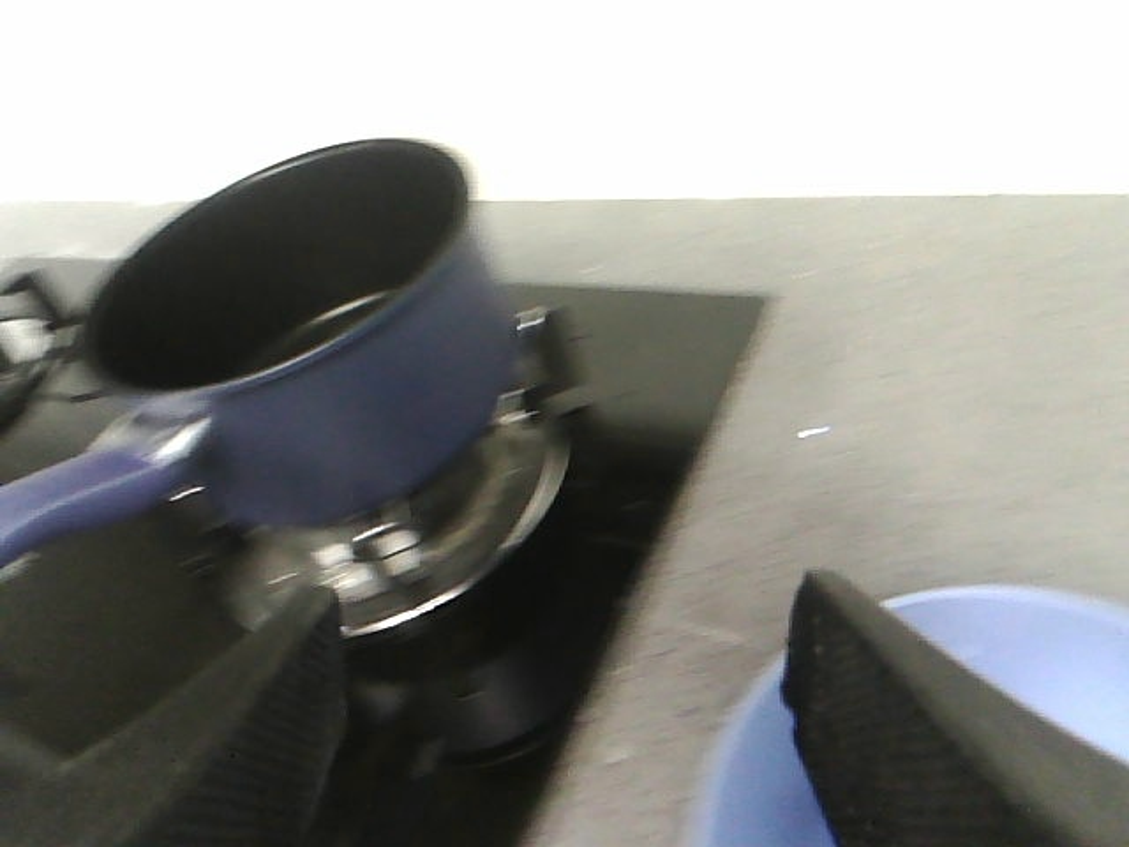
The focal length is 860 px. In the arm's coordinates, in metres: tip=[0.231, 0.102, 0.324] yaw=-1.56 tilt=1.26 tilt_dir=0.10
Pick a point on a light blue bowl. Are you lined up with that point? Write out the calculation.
Light blue bowl: pixel (1052, 648)
Going straight down, the gripper lands: below the picture
Gap right in the picture ~ 0.099 m
Gap up in the picture ~ 0.073 m
Picture right, in the arm's axes = (cos(yaw), sin(yaw)) = (cos(-1.56), sin(-1.56)) = (0.011, -1.000)
Picture up, in the arm's axes = (-sin(yaw), cos(yaw)) = (1.000, 0.011)
Move = gap right * picture right + gap up * picture up = 0.099 * (0.011, -1.000) + 0.073 * (1.000, 0.011) = (0.074, -0.098) m
Goal = tip + move = (0.231, 0.102) + (0.074, -0.098) = (0.305, 0.004) m
Distance to move = sqrt(0.074**2 + (-0.098)**2) = 0.123 m
Lined up (within 0.02 m)? 0.123 >= 0.02, so no
